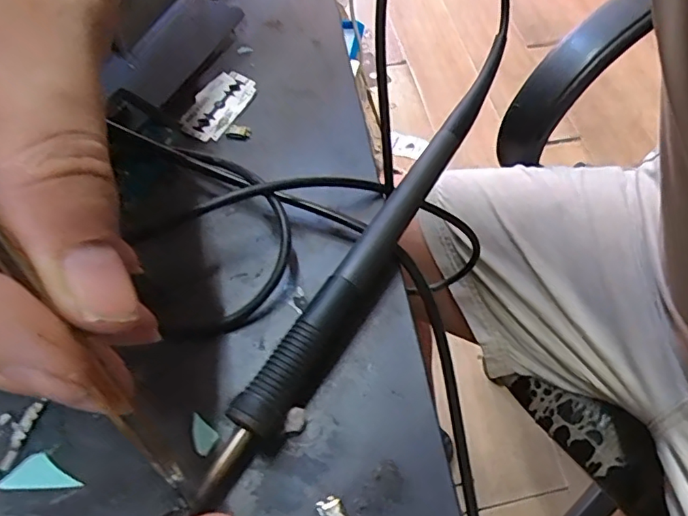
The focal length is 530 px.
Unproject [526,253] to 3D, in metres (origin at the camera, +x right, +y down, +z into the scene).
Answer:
(0.157, -0.003, 0.444)

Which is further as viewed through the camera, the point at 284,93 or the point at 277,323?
the point at 284,93

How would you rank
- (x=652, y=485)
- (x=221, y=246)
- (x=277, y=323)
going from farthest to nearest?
(x=652, y=485) > (x=221, y=246) > (x=277, y=323)

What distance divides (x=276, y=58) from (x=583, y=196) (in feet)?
1.016

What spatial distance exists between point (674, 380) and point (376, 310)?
30.7 centimetres

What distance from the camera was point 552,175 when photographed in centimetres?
48.7

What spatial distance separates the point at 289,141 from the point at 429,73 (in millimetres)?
1354

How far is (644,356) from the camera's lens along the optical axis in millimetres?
390

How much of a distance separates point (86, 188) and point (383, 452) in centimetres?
10.9

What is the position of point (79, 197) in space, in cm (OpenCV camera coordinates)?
(-5.2, -1.2, 11.1)

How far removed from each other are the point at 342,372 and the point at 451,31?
163.6 centimetres

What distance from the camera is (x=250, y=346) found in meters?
0.183

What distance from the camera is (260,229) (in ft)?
0.698

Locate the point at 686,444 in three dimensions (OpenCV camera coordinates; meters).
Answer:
(0.248, 0.135, 0.361)

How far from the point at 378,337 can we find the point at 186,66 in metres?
0.164

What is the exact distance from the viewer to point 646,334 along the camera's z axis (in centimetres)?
39.2

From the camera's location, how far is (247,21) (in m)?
0.286

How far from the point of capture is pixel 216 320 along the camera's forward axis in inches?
7.40

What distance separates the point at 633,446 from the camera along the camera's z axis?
45.3cm

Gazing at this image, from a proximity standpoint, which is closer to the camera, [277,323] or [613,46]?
[277,323]

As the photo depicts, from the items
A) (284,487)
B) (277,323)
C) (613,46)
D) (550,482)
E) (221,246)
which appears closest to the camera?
(284,487)

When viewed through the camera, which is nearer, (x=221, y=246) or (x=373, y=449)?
(x=373, y=449)

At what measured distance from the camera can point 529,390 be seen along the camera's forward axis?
0.519 m
